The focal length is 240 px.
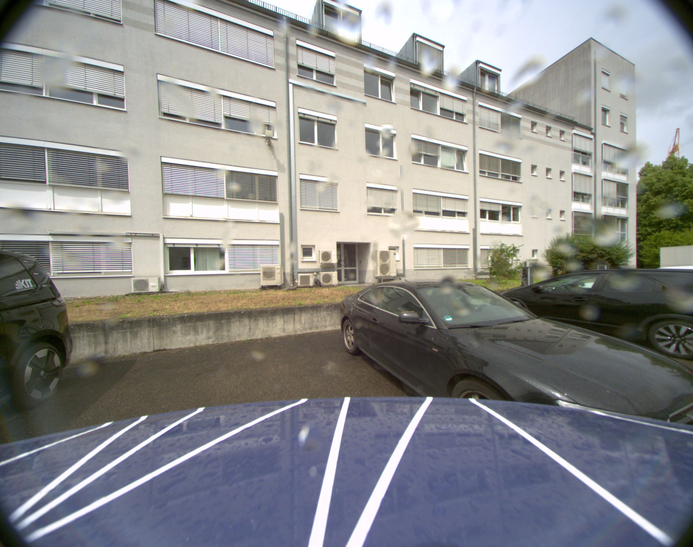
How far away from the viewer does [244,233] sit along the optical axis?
10248 mm

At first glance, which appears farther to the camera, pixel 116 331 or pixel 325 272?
pixel 325 272

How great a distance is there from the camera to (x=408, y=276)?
1340cm

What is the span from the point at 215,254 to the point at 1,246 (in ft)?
19.6

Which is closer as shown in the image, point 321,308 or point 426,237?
point 321,308

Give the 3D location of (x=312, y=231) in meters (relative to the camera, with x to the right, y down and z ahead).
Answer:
(-1.63, -2.06, 11.32)

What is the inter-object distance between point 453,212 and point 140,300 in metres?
15.6

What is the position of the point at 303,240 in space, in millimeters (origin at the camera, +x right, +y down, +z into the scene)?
(-2056, -1655, 11171)

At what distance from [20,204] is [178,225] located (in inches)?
171

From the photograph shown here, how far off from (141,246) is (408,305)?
10360mm

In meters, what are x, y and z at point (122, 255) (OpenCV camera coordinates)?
(-8.12, -0.75, 8.78)

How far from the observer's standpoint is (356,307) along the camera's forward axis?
13.9 ft

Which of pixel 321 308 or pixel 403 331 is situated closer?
pixel 403 331

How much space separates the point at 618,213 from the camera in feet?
72.4

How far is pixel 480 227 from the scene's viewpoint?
1544 centimetres

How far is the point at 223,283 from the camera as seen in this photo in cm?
996

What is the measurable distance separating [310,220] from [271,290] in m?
3.64

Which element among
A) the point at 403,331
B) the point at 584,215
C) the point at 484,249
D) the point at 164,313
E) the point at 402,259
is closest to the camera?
the point at 403,331

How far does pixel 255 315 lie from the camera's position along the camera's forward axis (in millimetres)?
5606

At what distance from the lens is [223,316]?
5.47 meters

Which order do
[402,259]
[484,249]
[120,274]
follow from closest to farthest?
[120,274]
[402,259]
[484,249]

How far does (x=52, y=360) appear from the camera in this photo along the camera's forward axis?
3216mm

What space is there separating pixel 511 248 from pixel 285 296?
494 inches
